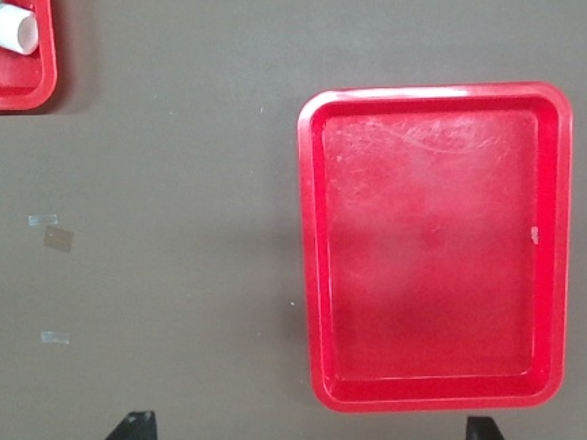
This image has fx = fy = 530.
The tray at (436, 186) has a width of 0.26 m.
